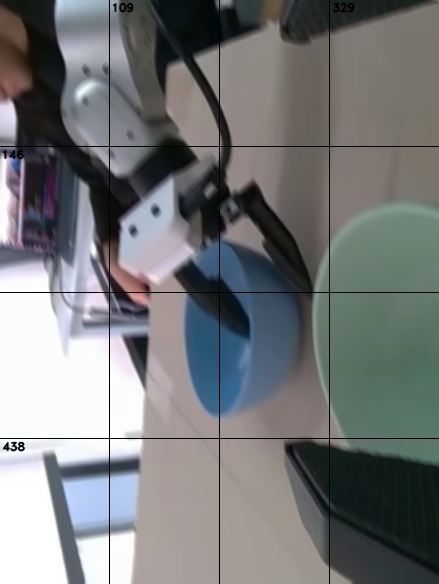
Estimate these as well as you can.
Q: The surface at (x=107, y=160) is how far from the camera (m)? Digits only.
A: 0.382
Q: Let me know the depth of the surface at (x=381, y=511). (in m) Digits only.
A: 0.071
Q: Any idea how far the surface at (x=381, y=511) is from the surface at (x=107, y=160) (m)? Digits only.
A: 0.343
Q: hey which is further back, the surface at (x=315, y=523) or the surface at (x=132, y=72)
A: surface at (x=132, y=72)
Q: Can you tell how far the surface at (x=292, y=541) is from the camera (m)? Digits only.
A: 0.434
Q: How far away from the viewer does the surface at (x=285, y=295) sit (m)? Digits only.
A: 0.409
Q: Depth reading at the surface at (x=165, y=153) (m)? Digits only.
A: 0.376
